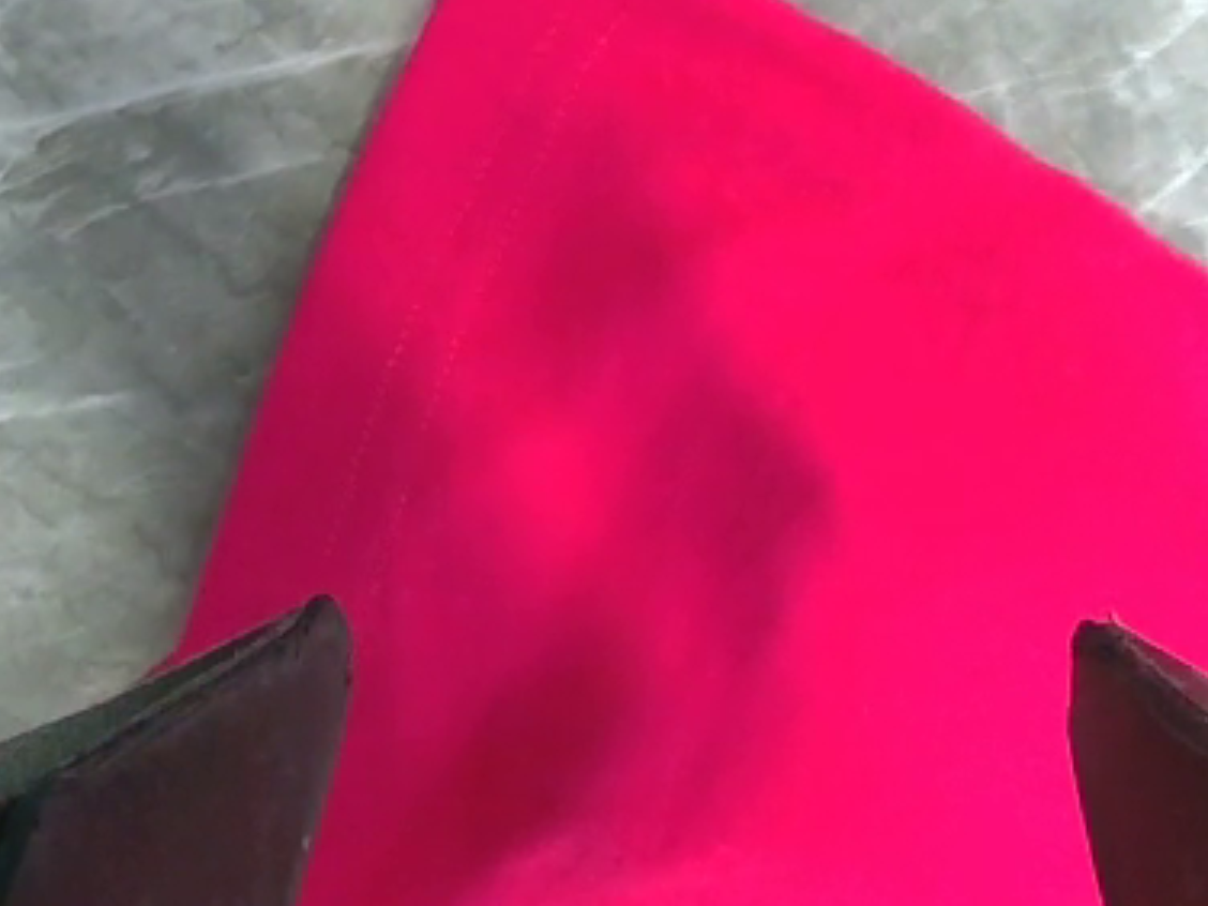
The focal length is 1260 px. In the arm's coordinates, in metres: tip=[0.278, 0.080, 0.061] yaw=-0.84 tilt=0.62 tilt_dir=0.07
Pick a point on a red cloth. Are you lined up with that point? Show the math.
Red cloth: at (727, 419)
Going straight down, the gripper lands at: (589, 492)
Error right in the image ≈ 0.023 m
Error up in the image ≈ 0.009 m
Image right, in the arm's axes = (cos(yaw), sin(yaw)) = (cos(-0.84), sin(-0.84)) = (0.667, -0.745)
Image up, in the arm's axes = (-sin(yaw), cos(yaw)) = (0.745, 0.667)
Move = error right · image right + error up · image up = 0.023 · (0.667, -0.745) + 0.009 · (0.745, 0.667) = (0.022, -0.011) m
New position = tip + move = (0.278, 0.080) + (0.022, -0.011) = (0.300, 0.069) m
Length of the move = √(0.022² + (-0.011)²) = 0.025 m
Lined up (within 0.02 m)? 0.025 ≥ 0.02, so no
